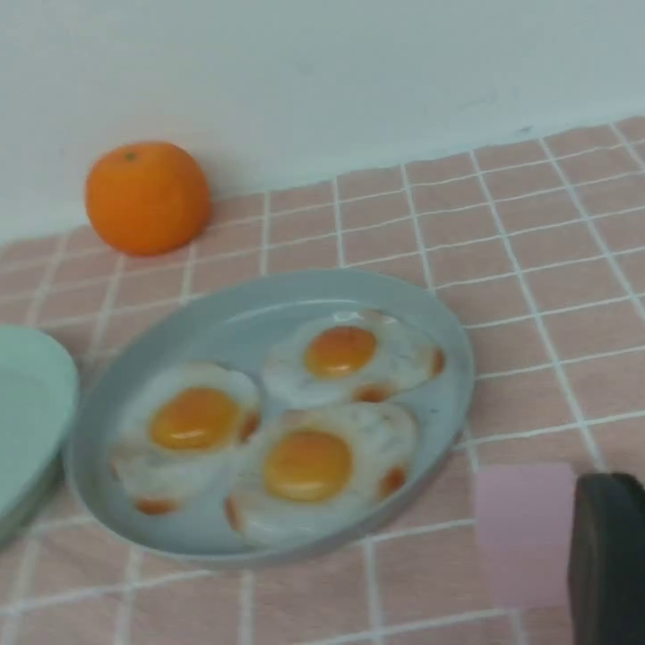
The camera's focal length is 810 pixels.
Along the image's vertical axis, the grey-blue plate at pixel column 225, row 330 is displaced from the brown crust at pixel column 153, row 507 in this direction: up.
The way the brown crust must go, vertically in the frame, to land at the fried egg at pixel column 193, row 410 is up.
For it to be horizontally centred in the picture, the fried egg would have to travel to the right.
